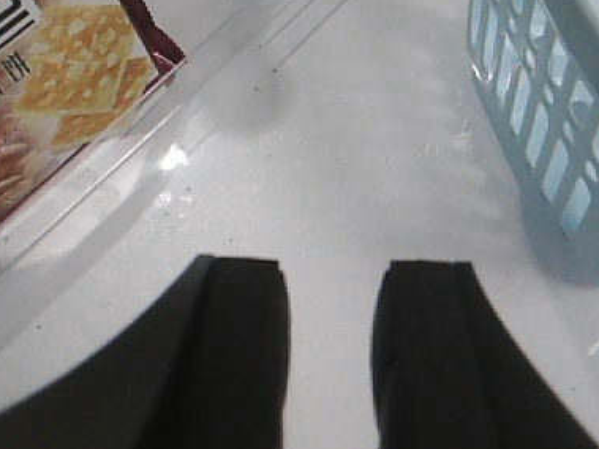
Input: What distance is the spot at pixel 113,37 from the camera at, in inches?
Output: 14.6
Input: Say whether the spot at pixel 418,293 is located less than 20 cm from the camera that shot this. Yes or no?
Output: Yes
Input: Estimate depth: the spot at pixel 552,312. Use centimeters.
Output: 37.2
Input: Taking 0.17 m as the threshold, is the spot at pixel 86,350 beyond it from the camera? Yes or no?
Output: Yes
